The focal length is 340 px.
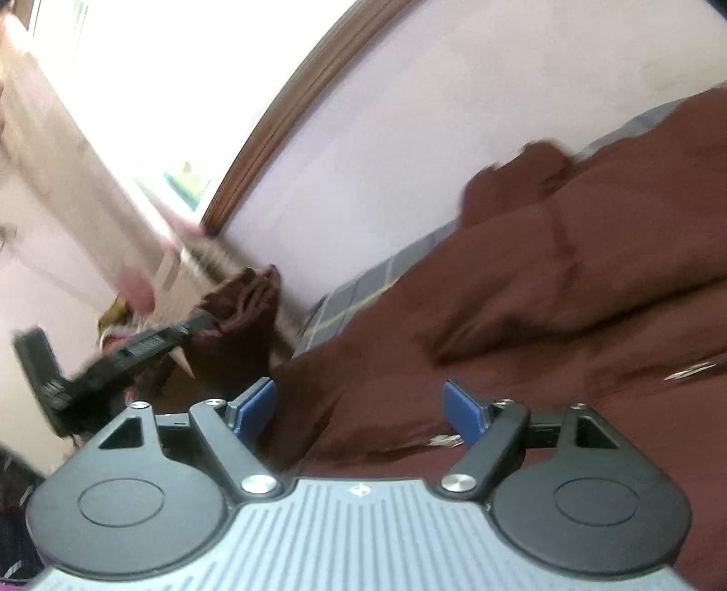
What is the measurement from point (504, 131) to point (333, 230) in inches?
16.91

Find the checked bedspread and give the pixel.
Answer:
[363,291]

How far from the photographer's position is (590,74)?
0.336 meters

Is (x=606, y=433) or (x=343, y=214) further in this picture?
(x=343, y=214)

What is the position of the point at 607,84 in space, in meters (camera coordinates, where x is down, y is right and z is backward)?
(-0.346, 0.368, -0.333)

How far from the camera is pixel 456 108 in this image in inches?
18.53

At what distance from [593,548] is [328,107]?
0.672 metres

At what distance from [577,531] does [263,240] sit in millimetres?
910

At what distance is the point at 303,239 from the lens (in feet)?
2.650

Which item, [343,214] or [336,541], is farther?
[343,214]

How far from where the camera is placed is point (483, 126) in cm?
47.4

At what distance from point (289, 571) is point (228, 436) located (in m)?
0.043

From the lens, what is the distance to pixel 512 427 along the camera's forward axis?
7.7cm

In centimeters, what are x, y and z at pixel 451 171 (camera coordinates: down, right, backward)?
(-24.5, 14.7, -55.0)

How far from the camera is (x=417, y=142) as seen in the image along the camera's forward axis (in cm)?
53.7

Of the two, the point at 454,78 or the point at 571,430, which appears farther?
the point at 454,78

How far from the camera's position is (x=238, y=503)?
0.053m

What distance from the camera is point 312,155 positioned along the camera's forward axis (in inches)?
25.09

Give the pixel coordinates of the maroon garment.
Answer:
(522, 291)
